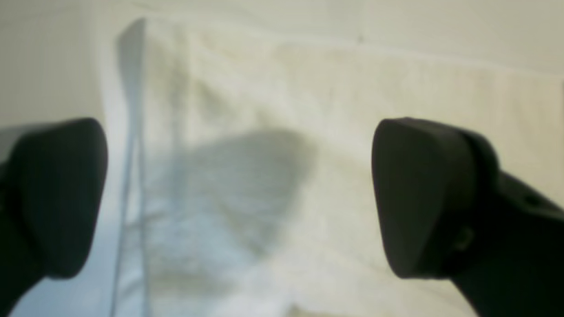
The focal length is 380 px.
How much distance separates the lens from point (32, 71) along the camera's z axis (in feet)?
0.350

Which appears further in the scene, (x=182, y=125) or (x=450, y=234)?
(x=182, y=125)

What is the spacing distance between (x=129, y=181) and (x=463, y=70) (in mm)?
141

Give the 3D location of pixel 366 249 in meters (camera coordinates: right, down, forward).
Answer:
(0.031, 0.034, 0.141)

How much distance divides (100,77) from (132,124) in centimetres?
1.7

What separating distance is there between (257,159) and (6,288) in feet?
0.268

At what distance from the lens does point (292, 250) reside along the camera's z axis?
0.433 ft

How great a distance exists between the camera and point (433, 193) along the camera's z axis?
7.4 centimetres

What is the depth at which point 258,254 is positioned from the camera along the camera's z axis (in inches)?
5.03

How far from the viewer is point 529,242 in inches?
2.55

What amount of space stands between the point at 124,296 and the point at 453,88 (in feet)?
0.487

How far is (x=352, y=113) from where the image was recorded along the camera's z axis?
0.473 feet

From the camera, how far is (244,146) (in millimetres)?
128

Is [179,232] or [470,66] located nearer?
[179,232]

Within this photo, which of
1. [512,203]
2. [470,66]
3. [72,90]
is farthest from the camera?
[470,66]

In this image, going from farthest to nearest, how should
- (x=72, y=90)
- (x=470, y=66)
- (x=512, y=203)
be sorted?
(x=470, y=66) > (x=72, y=90) > (x=512, y=203)

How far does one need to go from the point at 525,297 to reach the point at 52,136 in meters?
0.093

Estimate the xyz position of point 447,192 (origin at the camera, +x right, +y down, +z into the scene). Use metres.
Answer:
(0.030, 0.006, 0.071)

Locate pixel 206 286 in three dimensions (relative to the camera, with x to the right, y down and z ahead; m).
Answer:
(-0.025, 0.042, 0.120)

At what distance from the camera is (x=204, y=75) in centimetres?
12.4

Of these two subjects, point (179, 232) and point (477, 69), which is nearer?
point (179, 232)

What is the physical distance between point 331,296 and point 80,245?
0.088 m

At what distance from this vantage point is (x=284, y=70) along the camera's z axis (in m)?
0.136
